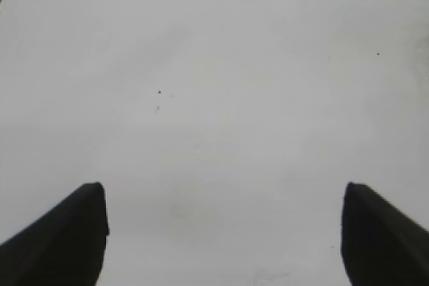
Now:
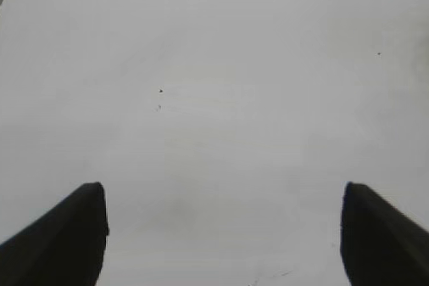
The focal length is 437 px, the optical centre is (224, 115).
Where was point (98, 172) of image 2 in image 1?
[97, 173]
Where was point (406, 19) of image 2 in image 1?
[405, 19]
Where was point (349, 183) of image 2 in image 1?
[350, 184]
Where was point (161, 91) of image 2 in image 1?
[160, 92]
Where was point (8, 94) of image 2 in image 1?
[7, 95]
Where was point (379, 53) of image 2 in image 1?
[378, 54]
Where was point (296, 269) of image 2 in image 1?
[296, 270]
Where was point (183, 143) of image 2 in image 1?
[182, 144]
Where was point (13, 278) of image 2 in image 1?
on the gripper
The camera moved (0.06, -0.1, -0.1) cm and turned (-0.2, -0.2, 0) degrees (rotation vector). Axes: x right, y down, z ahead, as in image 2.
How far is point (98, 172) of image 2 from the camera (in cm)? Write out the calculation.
Match in image 1: (97, 173)
Lens distortion: small
With the camera's turn undone = (97, 173) rotated by (0.2, 0.2, 0) degrees = (99, 171)
Shift in x = 99 - 98 = 1 px, too small to triangulate
Estimated depth: about 38.6 cm
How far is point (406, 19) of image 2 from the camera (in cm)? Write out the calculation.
Match in image 1: (405, 19)
Lens distortion: small
With the camera's turn undone = (405, 19) rotated by (0.2, 0.2, 0) degrees = (407, 17)
Shift in y = 17 - 19 = -2 px, too small to triangulate
Estimated depth: about 49.0 cm
